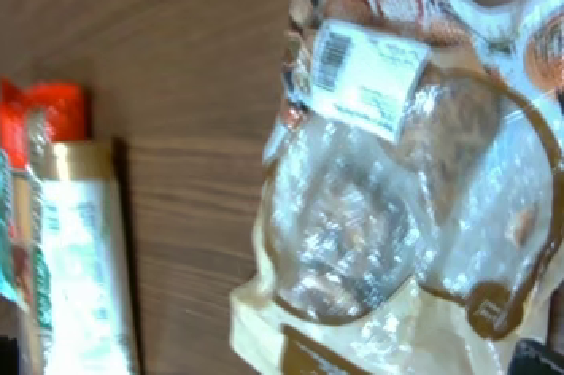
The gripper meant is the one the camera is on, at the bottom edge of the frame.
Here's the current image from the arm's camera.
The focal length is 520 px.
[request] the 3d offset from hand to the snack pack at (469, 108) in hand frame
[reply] 3.1 inches right, 0.6 inches up, 4.4 inches forward
